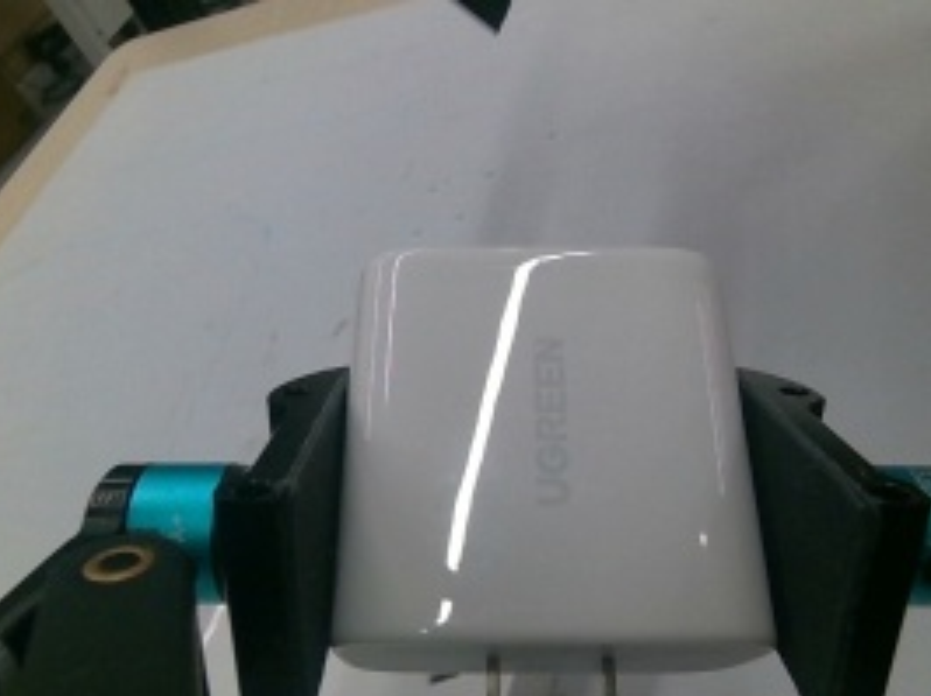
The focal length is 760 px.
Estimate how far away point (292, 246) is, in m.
0.35
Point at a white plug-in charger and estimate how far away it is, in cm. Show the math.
Position in the image: (554, 547)
Edges: (553, 253), (553, 669)
Span in the image = 669 - 253 = 416 px
True span ≈ 5.3 cm
Distance from the camera = focal length * true span / span in the image = 760 * 5.3 / 416 = 9.7 cm
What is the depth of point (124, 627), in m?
0.06
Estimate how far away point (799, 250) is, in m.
0.25
